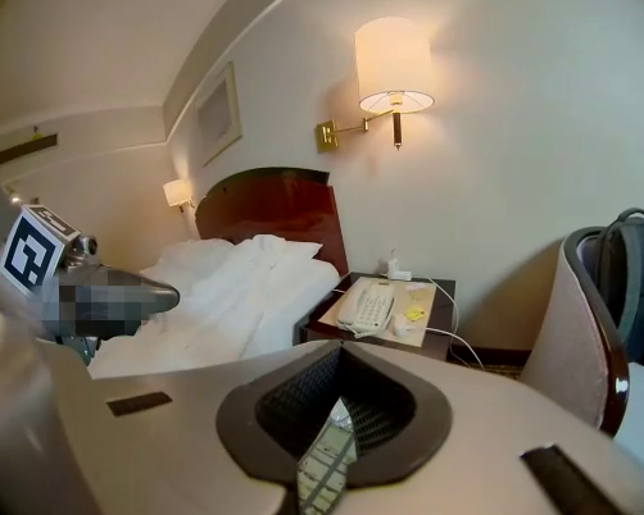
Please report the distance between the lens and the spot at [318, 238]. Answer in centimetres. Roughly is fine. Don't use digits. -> one hundred five centimetres
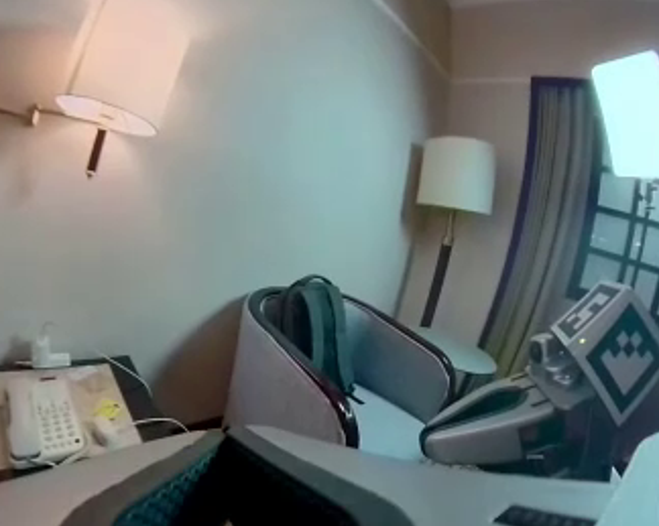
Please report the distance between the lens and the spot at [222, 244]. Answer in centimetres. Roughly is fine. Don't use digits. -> one hundred centimetres
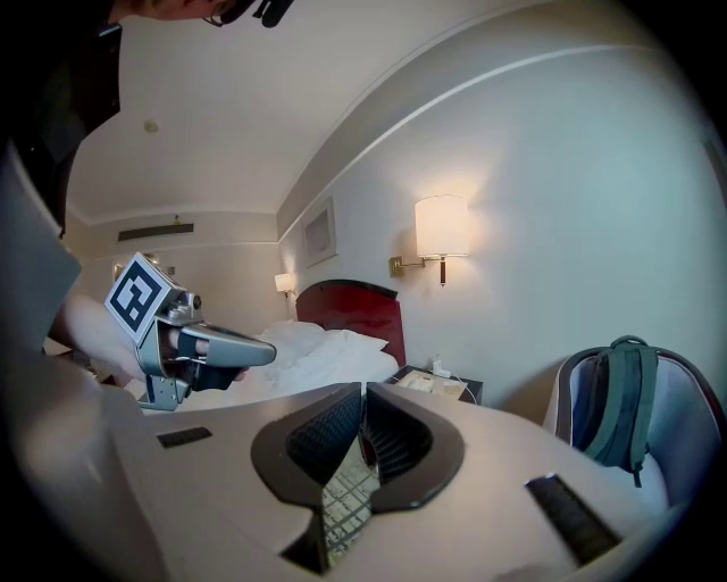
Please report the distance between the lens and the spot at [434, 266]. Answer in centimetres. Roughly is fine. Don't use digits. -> ninety-three centimetres
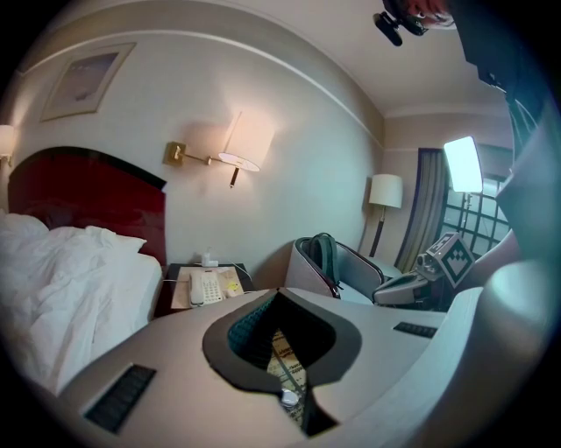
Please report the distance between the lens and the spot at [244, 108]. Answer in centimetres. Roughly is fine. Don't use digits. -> seventy-one centimetres
